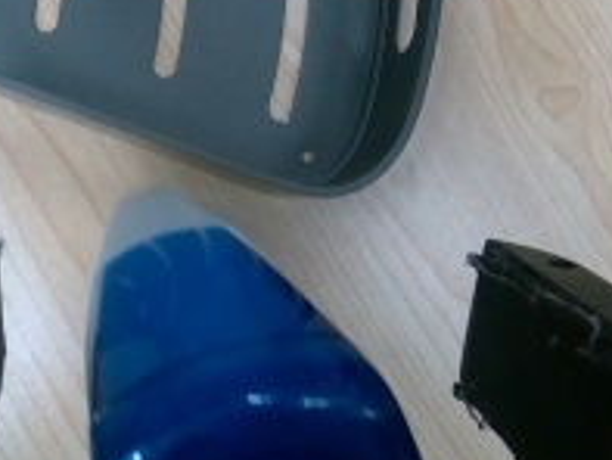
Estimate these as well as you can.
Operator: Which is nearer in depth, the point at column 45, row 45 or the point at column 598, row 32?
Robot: the point at column 45, row 45
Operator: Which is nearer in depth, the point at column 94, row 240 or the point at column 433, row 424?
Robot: the point at column 94, row 240
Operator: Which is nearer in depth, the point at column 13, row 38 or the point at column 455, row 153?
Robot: the point at column 13, row 38
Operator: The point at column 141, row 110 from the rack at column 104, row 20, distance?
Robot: 0.031 metres
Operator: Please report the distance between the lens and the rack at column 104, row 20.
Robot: 0.211 metres
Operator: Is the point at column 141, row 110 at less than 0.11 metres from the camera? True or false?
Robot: false
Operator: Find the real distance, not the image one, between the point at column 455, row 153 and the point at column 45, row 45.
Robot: 0.142 metres
